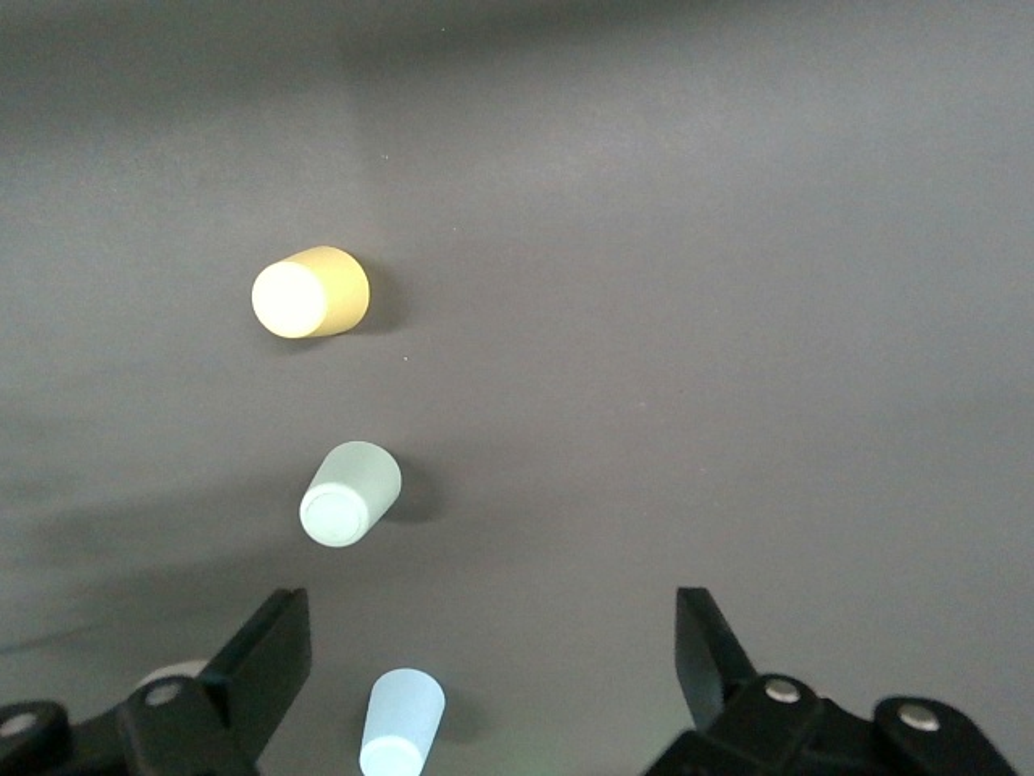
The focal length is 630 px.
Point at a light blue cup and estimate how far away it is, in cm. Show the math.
Location: (404, 725)
Opposite edges: (366, 716), (435, 734)
Span in the image = √((435 − 366)² + (734 − 716)²) = 71 px
Real span ≈ 6.7 cm
Depth = focal length × real span / span in the image = 630 × 6.7 / 71 = 59.5 cm
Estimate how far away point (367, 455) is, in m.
0.562
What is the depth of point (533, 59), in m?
0.503
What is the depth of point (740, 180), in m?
0.525
